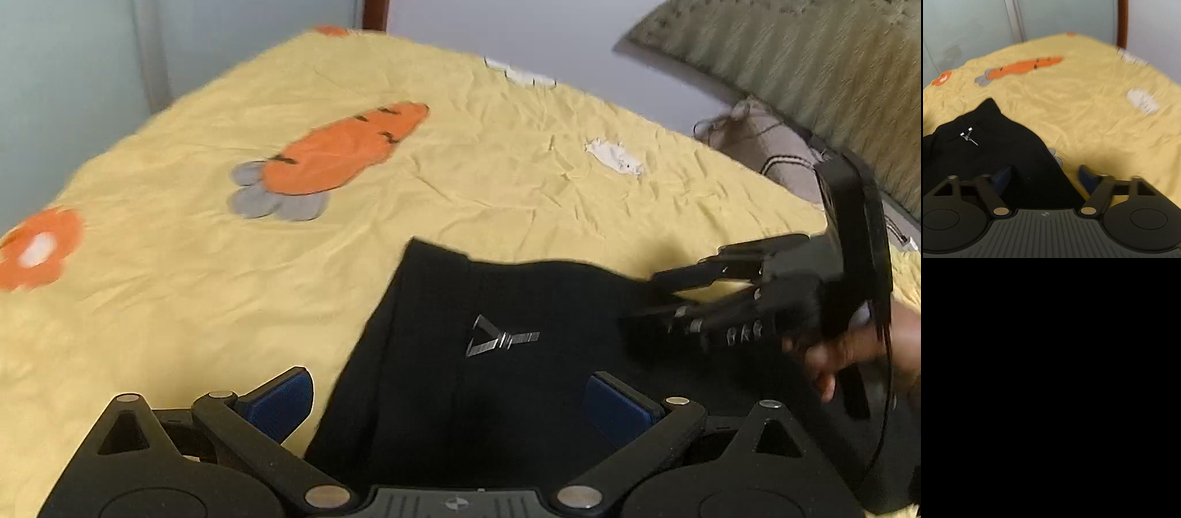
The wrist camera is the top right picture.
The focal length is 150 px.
Question: What depth would a depth sensor at the camera report for the pants at pixel (987, 154)? In mm, please. Roughly is fine. Answer in a sentence.
Answer: Its depth is about 168 millimeters.

Question: Which object has the greater depth, the surface at (1072, 147) or the surface at (1058, 115)? Answer in a sentence.
Answer: I think the surface at (1058, 115).

Question: How much is the distance from the surface at (1058, 115) to the pants at pixel (987, 154)? In mm, please. Roughly is fine. Tell me briefly.
Answer: Around 108 millimeters, point to point.

Question: camera to the surface at (1064, 49) distance pls
In mm, please. Roughly is fine. Tell me briefly.
Answer: About 376 millimeters.

Question: What's the distance from my viewpoint to the surface at (1159, 133)? In mm, please. Roughly is fine. Answer in a sentence.
Answer: I'd say 170 millimeters.

